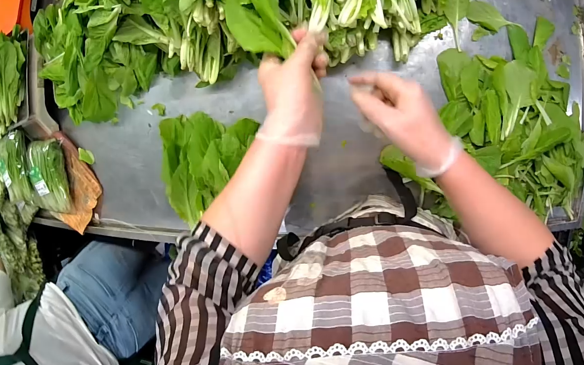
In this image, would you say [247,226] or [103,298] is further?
[103,298]

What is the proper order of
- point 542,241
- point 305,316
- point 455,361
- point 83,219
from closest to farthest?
point 455,361
point 305,316
point 542,241
point 83,219

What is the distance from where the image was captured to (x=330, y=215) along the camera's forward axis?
591 mm

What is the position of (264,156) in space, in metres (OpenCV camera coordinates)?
(-0.029, -0.027, 0.321)

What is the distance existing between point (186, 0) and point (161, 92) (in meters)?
0.284

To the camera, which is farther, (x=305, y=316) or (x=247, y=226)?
(x=247, y=226)

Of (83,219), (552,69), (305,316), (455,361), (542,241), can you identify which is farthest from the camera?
(83,219)

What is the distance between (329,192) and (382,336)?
400 mm

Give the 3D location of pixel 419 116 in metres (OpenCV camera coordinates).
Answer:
(0.135, -0.070, 0.295)

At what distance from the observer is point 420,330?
0.623 feet

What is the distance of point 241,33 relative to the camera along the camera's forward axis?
309 millimetres

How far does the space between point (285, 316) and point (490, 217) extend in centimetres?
24.0

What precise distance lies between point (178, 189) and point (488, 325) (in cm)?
51.2

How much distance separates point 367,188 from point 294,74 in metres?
0.333

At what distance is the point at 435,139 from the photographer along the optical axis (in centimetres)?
29.4

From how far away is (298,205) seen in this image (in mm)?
580

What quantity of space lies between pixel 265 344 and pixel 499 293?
187 millimetres

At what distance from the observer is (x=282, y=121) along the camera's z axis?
1.046ft

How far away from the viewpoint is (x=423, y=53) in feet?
1.480

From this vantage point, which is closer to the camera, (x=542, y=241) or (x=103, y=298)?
(x=542, y=241)

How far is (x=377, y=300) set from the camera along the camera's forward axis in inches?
8.70

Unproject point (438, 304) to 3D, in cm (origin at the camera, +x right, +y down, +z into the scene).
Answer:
(11.1, 9.7, 20.2)

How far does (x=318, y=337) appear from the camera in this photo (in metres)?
0.201
